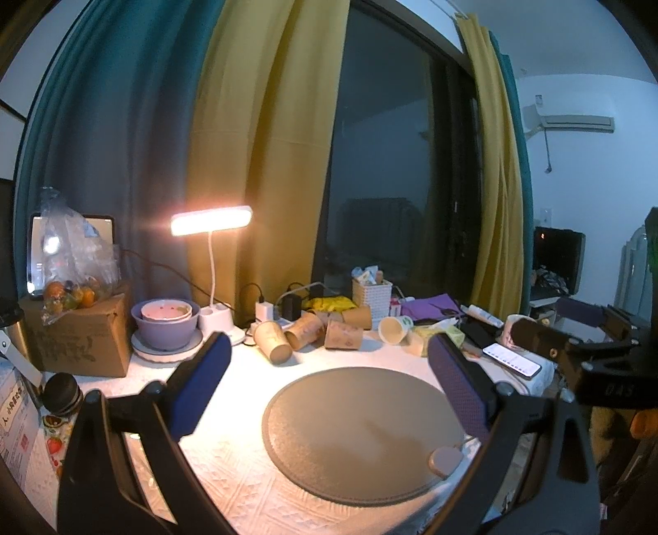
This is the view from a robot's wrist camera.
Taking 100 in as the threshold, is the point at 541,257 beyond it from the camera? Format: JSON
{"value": false}

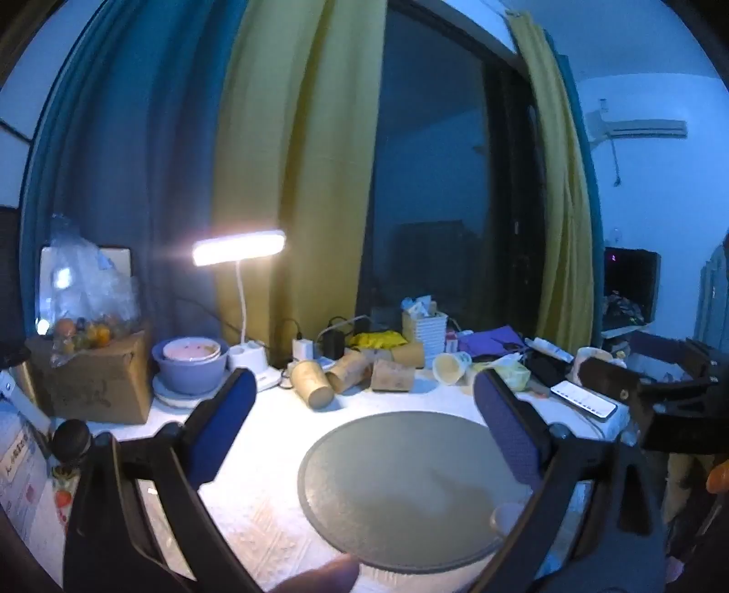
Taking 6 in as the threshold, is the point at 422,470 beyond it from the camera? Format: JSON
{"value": true}

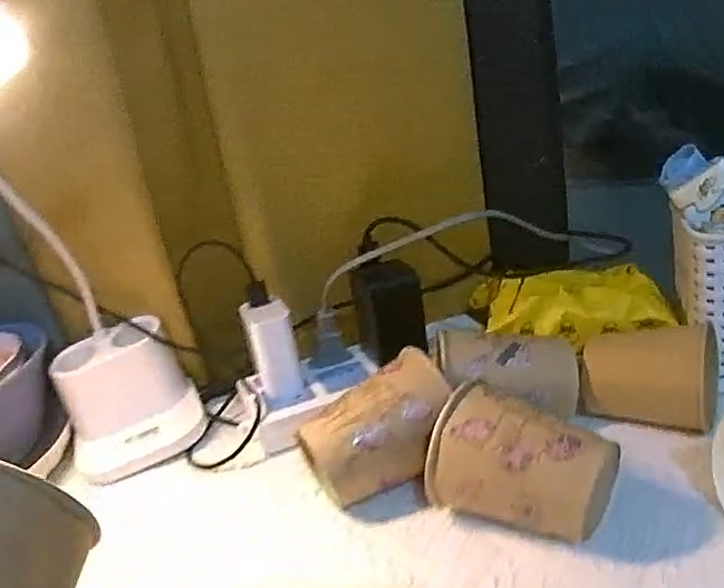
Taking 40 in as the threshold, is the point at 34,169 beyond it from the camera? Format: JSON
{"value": false}

